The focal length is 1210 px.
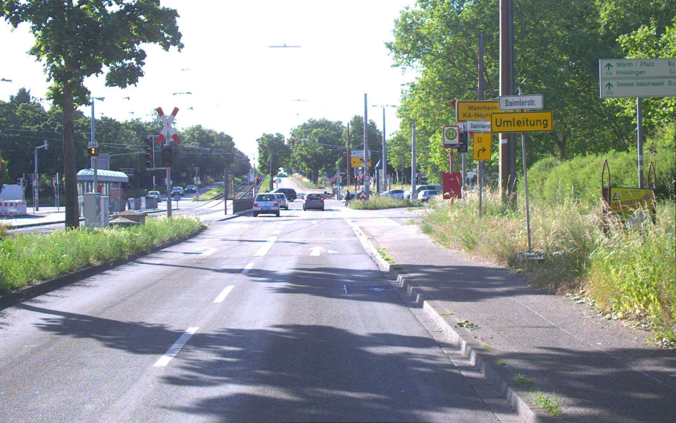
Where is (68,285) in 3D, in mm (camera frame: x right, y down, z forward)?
(-4268, 1243, 19274)

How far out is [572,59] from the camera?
77.4m

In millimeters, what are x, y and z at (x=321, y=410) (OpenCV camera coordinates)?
(-98, 1441, 8624)

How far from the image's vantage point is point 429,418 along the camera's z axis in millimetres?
8311

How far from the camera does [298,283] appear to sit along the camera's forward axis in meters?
19.8

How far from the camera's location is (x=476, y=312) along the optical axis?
14434 millimetres

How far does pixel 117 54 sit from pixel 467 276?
10.4 metres

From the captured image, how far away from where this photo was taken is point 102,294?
17961 millimetres

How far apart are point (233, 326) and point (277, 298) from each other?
3664mm

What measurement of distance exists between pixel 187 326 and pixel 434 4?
68.1 m

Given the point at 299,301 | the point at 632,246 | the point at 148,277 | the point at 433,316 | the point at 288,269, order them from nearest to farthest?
1. the point at 632,246
2. the point at 433,316
3. the point at 299,301
4. the point at 148,277
5. the point at 288,269

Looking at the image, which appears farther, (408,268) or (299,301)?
(408,268)

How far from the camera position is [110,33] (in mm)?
25936

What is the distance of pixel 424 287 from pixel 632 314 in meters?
5.73

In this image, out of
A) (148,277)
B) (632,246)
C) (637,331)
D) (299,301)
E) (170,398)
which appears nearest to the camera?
(170,398)

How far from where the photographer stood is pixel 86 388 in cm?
961

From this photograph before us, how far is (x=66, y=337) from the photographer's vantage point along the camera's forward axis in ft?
41.8

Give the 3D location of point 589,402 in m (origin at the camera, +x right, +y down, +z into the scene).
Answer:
(1.75, 1.34, 8.32)

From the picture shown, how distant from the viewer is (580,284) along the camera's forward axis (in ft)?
52.4

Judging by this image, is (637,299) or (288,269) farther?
(288,269)

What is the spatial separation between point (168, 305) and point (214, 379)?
6.60 meters

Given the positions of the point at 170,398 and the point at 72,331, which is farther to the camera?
the point at 72,331

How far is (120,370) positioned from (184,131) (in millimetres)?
31341
